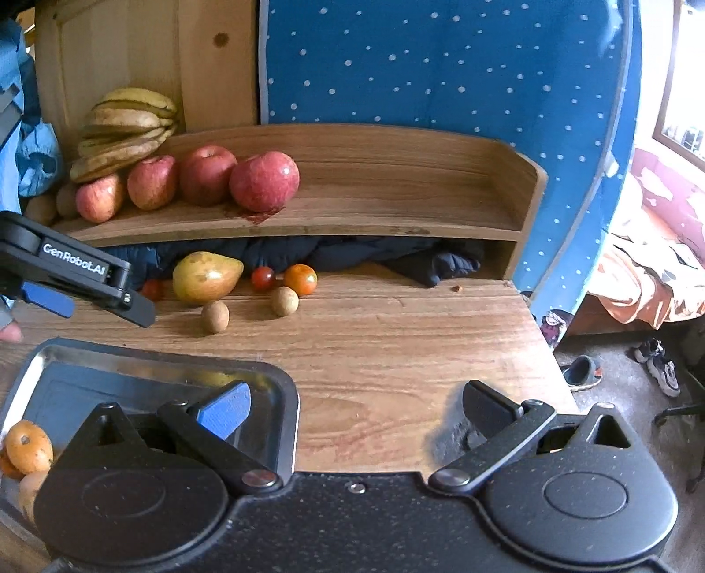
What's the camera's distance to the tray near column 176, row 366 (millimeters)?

The depth is 238 mm.

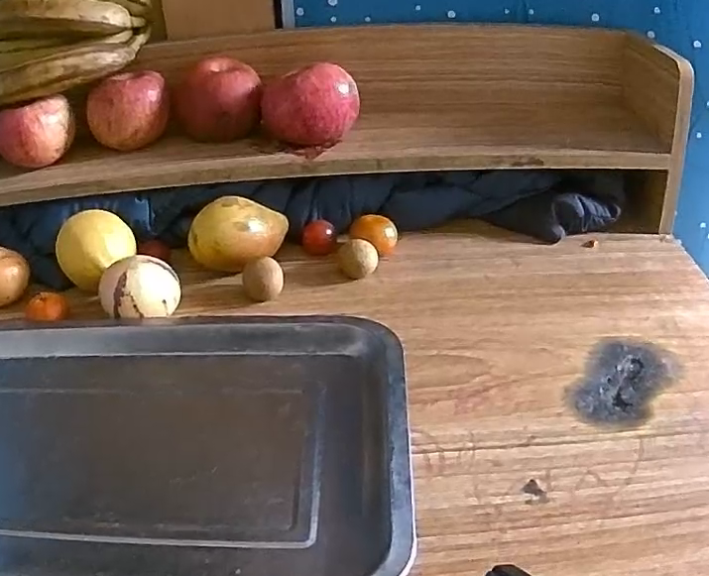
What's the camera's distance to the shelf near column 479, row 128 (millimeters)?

The depth is 559 mm.

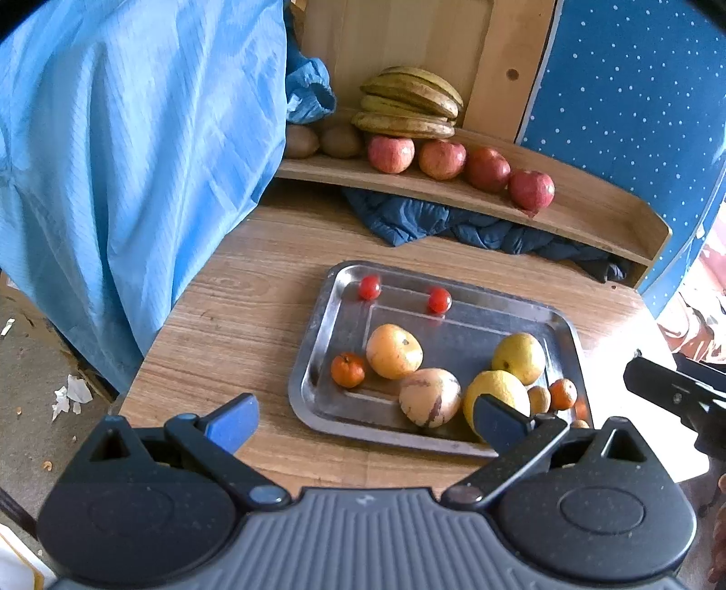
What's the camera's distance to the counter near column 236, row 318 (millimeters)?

The depth is 316 mm.

